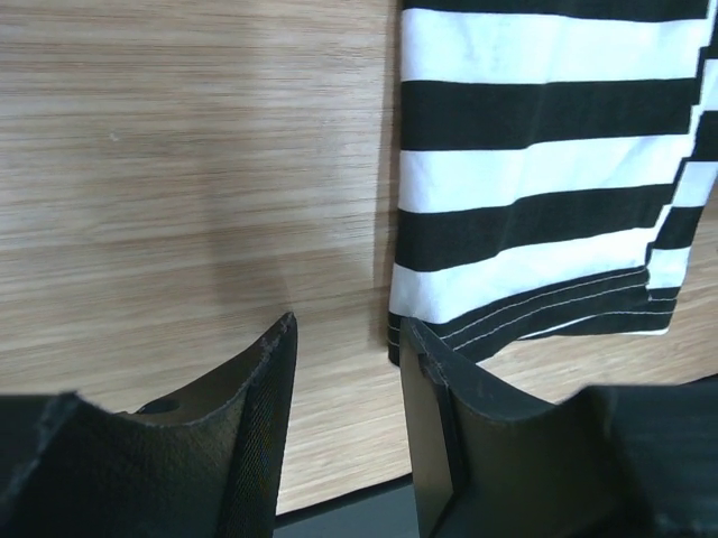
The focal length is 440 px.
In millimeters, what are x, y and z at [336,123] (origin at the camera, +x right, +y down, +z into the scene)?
(-7, -44, 132)

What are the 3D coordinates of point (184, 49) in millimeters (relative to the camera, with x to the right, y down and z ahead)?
(-45, -57, 111)

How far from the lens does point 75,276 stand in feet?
0.400

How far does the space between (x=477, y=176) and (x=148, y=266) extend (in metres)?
0.103

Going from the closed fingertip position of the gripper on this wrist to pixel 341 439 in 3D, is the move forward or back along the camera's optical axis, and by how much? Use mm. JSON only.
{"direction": "forward", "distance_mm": 32}

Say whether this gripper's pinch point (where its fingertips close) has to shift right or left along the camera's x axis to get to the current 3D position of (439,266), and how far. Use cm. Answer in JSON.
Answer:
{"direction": "right", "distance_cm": 2.9}

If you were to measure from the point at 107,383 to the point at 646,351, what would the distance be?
257 mm

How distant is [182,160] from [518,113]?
0.102m

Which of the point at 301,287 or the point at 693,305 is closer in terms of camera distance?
the point at 301,287

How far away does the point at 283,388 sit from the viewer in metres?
0.114

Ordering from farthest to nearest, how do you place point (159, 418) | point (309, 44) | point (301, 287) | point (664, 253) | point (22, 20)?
point (664, 253) > point (301, 287) > point (309, 44) > point (22, 20) > point (159, 418)

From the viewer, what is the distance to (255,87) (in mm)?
120

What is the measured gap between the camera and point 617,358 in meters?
0.231

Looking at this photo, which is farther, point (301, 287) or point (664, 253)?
point (664, 253)

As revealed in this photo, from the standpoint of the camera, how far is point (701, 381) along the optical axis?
272 mm

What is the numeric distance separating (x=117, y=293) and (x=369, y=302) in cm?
8.2

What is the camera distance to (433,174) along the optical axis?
0.134m

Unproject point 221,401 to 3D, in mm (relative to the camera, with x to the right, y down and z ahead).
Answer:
(-24, 23, 77)

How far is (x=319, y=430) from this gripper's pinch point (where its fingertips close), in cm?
5.4

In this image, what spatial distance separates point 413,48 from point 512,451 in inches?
4.43

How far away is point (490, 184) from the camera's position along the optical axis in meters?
0.141

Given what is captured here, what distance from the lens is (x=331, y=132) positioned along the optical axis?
0.435 feet

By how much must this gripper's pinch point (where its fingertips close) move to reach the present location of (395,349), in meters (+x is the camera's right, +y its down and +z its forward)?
(0.017, 0.011, 0.018)

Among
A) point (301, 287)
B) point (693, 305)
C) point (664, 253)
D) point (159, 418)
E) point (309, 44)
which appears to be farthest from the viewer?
point (693, 305)

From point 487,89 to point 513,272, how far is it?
0.068 meters

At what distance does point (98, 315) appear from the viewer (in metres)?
0.128

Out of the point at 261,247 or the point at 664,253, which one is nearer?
the point at 261,247
